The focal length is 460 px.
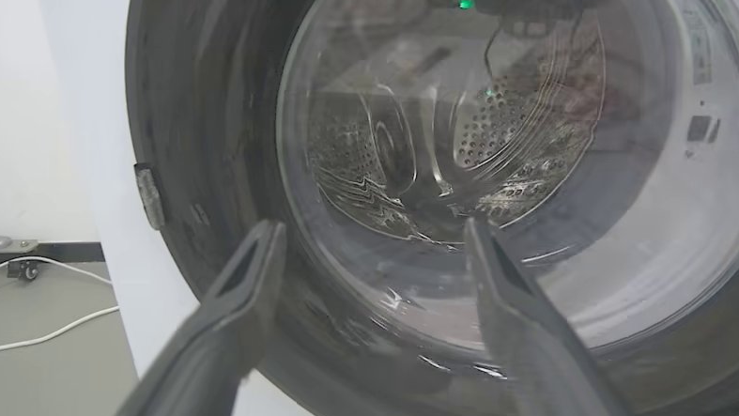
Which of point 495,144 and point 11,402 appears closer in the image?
point 495,144

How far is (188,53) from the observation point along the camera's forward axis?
0.298m

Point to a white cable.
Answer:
[11, 346]

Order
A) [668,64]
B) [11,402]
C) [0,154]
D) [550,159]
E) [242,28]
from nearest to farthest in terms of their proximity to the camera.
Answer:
[242,28] < [668,64] < [550,159] < [11,402] < [0,154]

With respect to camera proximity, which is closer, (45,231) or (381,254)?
(381,254)

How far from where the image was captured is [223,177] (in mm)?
342

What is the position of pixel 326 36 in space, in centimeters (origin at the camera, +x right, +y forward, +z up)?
(-3.2, 34.2, 12.8)

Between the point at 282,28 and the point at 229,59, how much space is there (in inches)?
1.65

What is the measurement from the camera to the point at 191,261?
0.348 metres

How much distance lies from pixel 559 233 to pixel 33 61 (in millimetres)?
974

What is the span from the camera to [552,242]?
0.443 metres

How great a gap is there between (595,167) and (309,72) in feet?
0.899

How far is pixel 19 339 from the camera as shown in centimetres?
85.0

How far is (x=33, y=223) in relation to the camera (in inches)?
40.41

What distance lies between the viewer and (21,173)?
3.191ft

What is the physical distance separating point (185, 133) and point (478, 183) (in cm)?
25.8

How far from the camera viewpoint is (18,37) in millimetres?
851

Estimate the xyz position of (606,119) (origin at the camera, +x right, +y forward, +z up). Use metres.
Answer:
(0.210, 0.400, 0.078)
